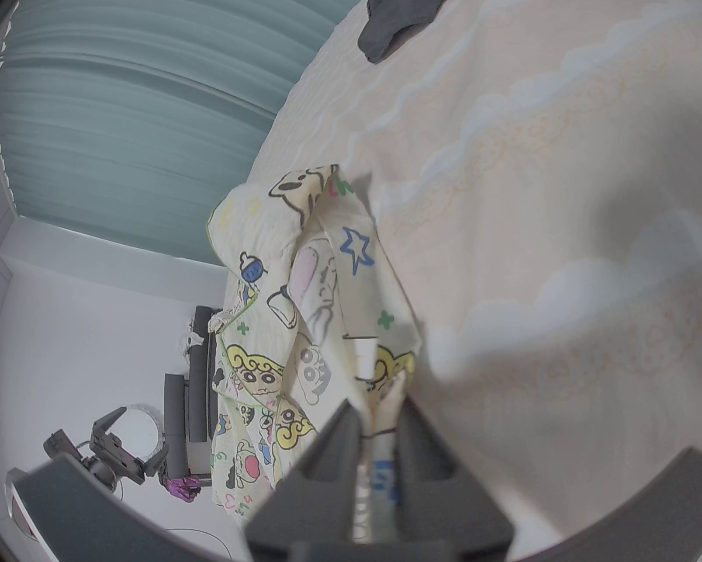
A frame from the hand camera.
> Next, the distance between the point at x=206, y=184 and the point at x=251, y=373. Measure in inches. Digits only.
68
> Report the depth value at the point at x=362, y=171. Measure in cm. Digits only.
15
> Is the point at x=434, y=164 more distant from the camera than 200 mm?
Nope
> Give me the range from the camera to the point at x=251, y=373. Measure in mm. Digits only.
140
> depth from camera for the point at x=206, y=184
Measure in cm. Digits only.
138
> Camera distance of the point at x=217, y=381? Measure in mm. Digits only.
372
